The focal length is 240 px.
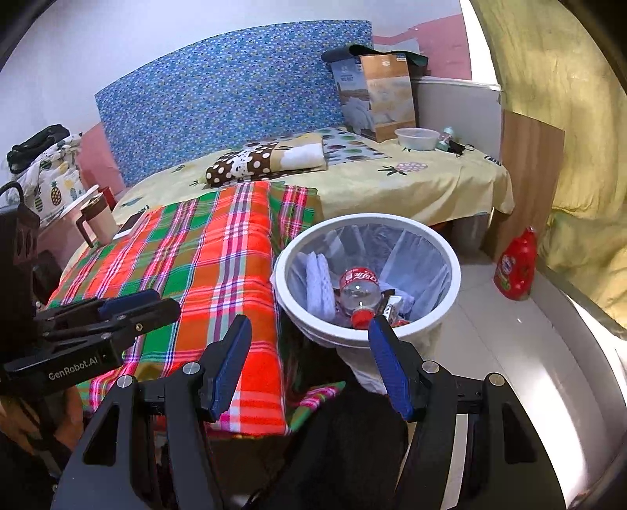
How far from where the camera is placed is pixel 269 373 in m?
0.210

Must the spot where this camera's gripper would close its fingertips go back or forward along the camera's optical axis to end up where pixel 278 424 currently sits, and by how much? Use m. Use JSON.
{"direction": "forward", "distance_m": 0.045}

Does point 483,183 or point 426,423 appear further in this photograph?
point 483,183

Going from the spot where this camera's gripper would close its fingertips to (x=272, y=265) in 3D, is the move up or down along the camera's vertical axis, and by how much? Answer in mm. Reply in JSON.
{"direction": "up", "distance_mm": 30}

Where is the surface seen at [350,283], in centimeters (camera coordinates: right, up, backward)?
(6.0, -3.1, -33.3)

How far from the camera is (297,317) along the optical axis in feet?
0.821

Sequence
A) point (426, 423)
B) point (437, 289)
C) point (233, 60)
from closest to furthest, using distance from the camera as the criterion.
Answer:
point (426, 423), point (437, 289), point (233, 60)

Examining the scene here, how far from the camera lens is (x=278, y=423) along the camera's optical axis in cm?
17.4

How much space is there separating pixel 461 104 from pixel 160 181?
5.461 ft

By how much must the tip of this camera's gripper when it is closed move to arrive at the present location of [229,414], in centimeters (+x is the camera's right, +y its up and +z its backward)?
(-6.7, -9.3, -3.7)

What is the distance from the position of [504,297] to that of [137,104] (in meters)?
2.298

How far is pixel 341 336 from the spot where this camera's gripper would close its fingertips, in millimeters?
104

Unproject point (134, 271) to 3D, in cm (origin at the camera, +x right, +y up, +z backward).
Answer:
(-32.7, -1.9, -37.0)

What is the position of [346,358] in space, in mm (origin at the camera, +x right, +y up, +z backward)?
(43, -107, -247)

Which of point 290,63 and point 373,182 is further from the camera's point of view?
point 290,63

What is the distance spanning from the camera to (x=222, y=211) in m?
0.471

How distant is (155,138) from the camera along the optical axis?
4.003 feet

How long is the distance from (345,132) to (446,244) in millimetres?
1294

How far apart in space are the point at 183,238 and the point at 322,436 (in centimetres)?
41.2

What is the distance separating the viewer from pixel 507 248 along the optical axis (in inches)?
29.09

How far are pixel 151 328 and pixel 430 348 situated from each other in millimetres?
313

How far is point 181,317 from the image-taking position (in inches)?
10.39

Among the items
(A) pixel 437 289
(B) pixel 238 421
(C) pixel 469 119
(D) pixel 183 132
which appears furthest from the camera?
(D) pixel 183 132

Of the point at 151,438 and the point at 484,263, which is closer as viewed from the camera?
the point at 151,438

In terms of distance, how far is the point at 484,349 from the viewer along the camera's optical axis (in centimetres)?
62.4

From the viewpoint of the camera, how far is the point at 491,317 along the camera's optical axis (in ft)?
2.319

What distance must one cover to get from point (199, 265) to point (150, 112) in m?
1.508
